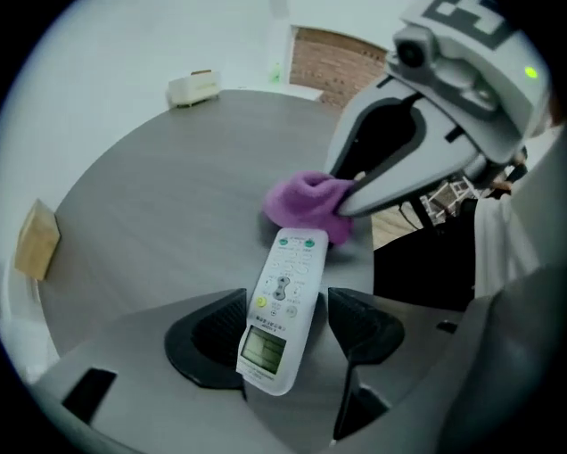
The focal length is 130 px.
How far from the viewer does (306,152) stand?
0.24m

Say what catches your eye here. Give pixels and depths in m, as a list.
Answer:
- white remote control [290, 267]: 0.105 m

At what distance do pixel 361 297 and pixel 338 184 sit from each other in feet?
0.28

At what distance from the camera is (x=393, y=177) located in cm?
7.9

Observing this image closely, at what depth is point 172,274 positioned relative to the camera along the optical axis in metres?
0.10

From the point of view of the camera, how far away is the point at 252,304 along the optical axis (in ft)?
0.33

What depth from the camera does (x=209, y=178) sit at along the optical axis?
0.17 meters

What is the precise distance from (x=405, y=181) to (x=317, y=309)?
0.12 meters

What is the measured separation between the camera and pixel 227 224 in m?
0.14

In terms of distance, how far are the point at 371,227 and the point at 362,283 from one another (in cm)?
7.6

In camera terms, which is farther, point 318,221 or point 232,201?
point 232,201

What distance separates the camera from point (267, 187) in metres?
0.17

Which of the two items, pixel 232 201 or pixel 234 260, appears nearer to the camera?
pixel 234 260

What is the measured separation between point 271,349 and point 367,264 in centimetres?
12.7

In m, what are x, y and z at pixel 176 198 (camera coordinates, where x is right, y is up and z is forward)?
(-0.141, 0.038, 0.149)

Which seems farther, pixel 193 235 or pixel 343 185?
pixel 193 235

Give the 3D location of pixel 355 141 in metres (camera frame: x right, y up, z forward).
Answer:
(0.066, 0.079, 0.102)

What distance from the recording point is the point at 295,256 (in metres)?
0.11
